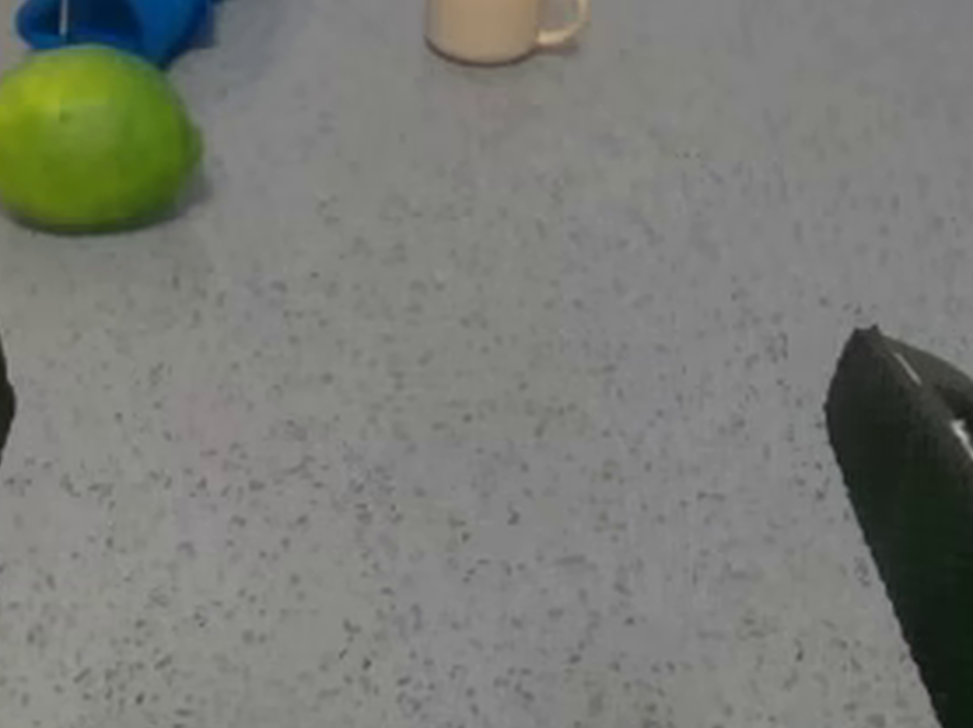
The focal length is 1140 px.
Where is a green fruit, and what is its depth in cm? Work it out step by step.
Position in the image: (78, 138)
Edge pixels: (43, 225), (129, 52)
Span in the image = sqrt((129 - 43)^2 + (225 - 52)^2) = 193 px
Real span: about 7.0 cm
Depth = focal length * real span / span in the image = 1140 * 7.0 / 193 = 41.3 cm
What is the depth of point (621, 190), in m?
0.457
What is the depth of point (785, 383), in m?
0.377
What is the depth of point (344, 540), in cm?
33.0
